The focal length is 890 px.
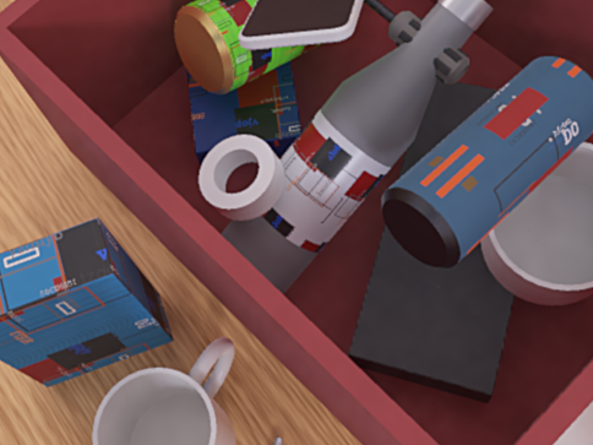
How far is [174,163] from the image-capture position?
68.0 cm

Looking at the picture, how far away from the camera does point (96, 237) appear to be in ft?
1.64

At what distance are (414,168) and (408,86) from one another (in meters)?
0.10

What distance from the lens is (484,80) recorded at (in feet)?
2.24

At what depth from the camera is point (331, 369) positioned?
1.451ft

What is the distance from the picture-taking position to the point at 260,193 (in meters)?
0.55

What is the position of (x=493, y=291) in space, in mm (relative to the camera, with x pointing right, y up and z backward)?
(129, -45, -590)

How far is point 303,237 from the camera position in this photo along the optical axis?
0.58 m

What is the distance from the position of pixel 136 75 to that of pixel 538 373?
36.2 cm

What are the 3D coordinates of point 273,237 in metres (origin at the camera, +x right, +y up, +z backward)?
(-0.015, -0.010, -0.577)

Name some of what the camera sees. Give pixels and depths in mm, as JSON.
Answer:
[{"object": "box", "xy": [58, 304], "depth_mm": 500}, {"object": "mug", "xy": [168, 432], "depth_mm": 604}]

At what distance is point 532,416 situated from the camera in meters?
0.59

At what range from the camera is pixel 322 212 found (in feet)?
1.88
